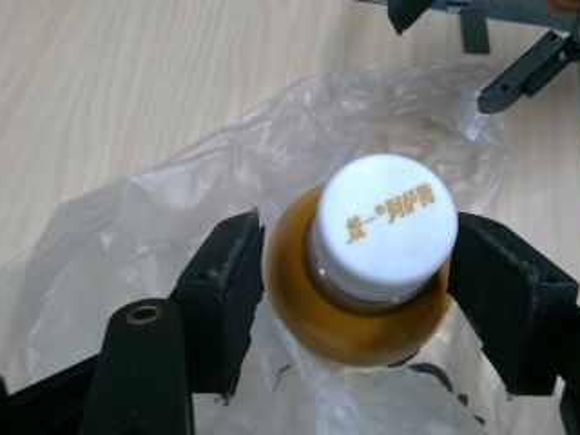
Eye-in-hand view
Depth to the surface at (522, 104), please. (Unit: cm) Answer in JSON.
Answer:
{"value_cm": 28.4}
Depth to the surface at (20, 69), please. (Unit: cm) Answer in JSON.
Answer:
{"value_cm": 30.9}
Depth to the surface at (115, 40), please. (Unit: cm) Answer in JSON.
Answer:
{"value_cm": 31.6}
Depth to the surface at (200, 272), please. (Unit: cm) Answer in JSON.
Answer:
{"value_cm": 7.2}
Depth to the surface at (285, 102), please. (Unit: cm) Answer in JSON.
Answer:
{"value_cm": 27.5}
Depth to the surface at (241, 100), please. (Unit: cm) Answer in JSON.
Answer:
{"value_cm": 29.3}
